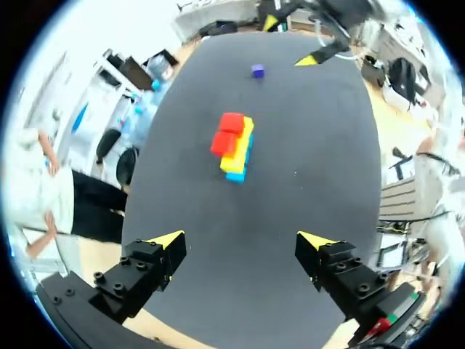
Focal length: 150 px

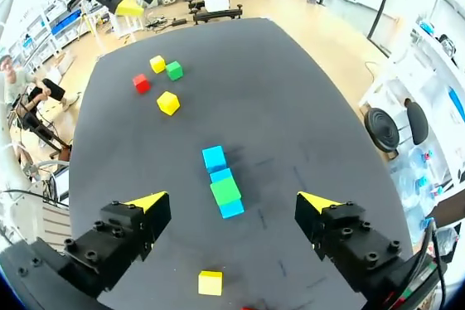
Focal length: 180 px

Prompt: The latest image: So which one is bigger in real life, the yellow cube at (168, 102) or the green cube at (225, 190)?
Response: the yellow cube

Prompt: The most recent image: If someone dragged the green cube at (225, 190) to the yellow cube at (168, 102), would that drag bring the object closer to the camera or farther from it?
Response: farther

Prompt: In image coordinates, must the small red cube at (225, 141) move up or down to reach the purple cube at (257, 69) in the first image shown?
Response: up

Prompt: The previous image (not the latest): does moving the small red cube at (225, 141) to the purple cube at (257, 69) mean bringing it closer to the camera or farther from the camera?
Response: farther

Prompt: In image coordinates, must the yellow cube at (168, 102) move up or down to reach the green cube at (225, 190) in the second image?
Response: down

